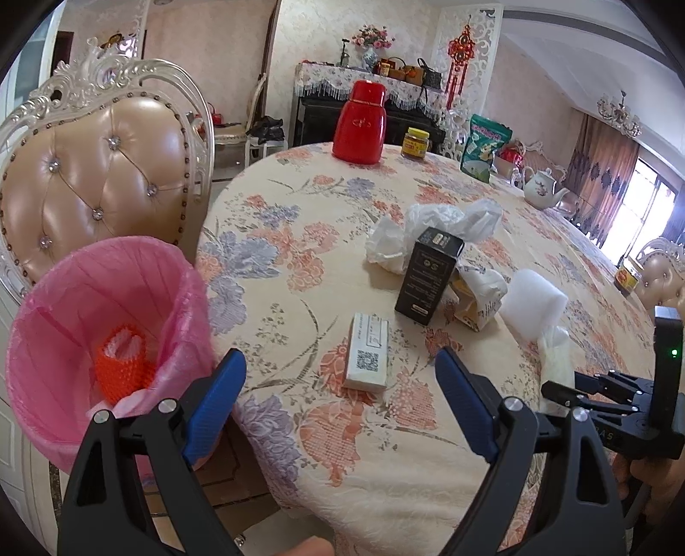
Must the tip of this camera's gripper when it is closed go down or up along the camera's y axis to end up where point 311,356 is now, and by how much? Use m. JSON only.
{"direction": "down", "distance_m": 0.026}

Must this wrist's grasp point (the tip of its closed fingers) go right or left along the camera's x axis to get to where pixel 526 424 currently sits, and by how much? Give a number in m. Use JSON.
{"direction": "right", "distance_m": 0.056}

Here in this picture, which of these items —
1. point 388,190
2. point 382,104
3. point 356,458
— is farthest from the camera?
point 382,104

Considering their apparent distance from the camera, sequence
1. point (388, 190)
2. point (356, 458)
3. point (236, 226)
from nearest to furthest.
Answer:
point (356, 458) < point (236, 226) < point (388, 190)

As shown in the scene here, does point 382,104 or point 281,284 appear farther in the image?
point 382,104

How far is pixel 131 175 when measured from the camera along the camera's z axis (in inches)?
12.81

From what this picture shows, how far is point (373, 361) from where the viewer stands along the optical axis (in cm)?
19.6

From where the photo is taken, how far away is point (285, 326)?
0.751ft

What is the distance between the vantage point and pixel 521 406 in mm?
64

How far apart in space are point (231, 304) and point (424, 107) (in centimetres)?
291.1

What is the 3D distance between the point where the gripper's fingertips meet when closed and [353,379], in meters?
0.064

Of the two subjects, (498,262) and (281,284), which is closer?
(281,284)

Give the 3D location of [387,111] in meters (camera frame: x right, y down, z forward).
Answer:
(0.456, -1.666, 2.177)

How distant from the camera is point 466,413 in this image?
3.04 inches

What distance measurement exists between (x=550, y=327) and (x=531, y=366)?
49 millimetres

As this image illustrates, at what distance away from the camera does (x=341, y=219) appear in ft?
1.299

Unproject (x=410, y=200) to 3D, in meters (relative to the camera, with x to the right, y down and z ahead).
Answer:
(0.143, -0.167, 0.512)

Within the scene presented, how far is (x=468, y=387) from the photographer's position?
8.1cm

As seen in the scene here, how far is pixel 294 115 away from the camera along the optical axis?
213.3cm

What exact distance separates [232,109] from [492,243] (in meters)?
3.886

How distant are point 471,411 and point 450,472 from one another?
12.4 centimetres

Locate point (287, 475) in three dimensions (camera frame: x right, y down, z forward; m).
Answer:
(-0.036, 0.128, 0.138)

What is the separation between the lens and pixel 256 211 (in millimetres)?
377

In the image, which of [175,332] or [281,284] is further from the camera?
[281,284]

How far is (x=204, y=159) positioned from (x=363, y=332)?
476 mm

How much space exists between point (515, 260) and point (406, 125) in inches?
94.02

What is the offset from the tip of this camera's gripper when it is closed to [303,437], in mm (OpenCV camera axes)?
(-25, 72, 26)
